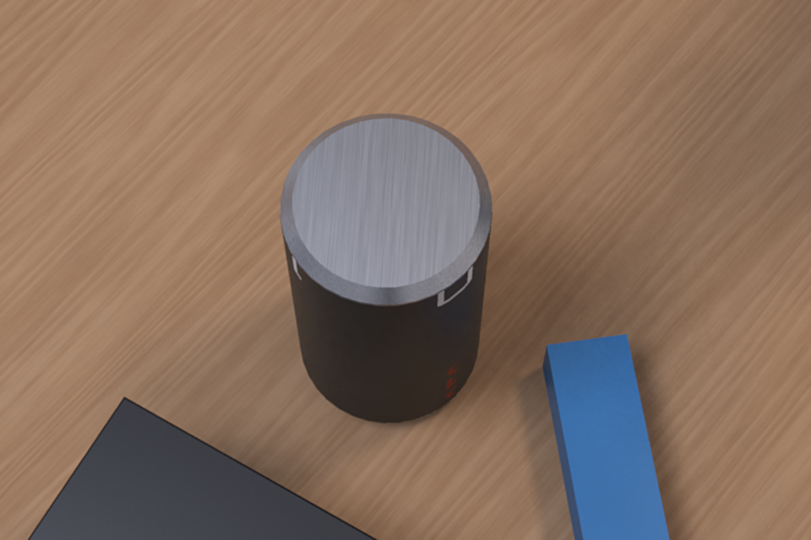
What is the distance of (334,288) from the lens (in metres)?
0.543

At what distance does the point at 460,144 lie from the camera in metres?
0.562

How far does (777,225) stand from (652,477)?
0.123 meters

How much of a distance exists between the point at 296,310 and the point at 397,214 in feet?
0.229

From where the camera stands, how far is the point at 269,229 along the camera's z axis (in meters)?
0.682

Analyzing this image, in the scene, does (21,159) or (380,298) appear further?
(21,159)

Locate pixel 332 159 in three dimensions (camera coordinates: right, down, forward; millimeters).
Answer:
(-23, -34, 557)

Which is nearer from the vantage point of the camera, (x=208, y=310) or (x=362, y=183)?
(x=362, y=183)

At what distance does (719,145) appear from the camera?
0.696 m

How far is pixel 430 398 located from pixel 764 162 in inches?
6.65

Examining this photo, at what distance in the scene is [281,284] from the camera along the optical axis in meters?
0.672

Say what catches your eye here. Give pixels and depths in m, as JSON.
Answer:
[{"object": "can", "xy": [387, 264], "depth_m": 0.543}]

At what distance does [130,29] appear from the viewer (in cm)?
71.7

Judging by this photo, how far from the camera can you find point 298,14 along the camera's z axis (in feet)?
2.360

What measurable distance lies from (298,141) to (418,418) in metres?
0.125

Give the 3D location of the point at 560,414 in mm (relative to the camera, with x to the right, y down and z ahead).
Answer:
(55, 51, 628)

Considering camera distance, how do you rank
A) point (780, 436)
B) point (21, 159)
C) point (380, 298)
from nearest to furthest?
point (380, 298) < point (780, 436) < point (21, 159)

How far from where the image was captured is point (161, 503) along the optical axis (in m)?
0.561
